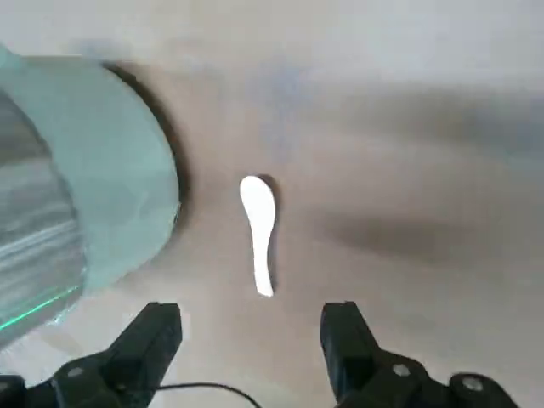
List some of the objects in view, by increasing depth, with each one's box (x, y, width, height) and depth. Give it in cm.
light green cup: [0, 45, 179, 247], 28.1 cm
white plastic spoon: [240, 176, 35, 122], 32.8 cm

